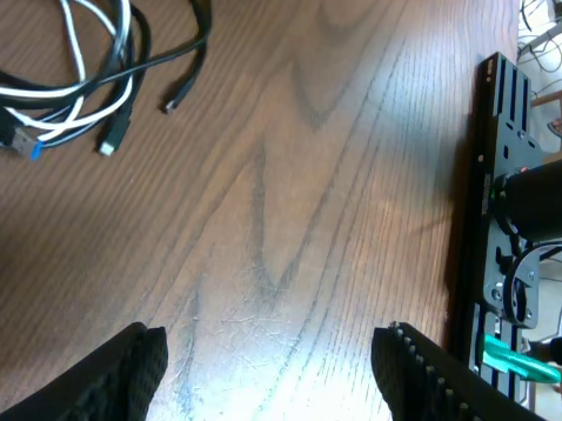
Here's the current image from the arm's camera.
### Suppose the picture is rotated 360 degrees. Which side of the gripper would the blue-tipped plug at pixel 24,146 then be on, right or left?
left

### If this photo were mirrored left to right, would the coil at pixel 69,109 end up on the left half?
no

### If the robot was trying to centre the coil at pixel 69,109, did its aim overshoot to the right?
yes

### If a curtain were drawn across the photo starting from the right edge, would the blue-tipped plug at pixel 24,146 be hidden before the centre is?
no

